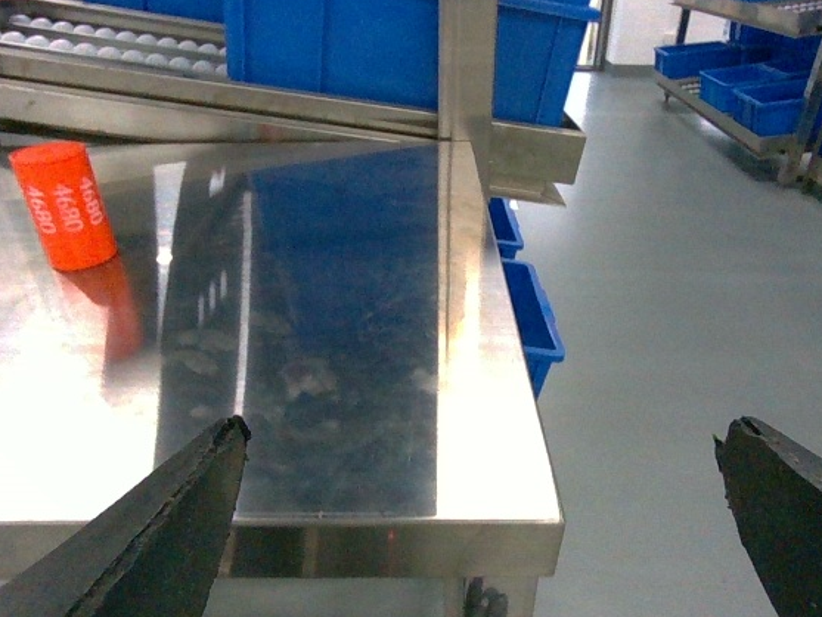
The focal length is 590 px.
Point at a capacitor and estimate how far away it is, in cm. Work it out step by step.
Pixel: (67, 205)
Edge pixels: (44, 144), (84, 269)
Size in the image = sqrt((84 - 44)^2 + (269 - 144)^2) = 131 px
Real size ≈ 9.1 cm
Depth = focal length * real size / size in the image = 590 * 9.1 / 131 = 41.0 cm
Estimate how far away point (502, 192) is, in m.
0.820
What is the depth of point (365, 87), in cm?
77.8
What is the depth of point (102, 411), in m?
0.299
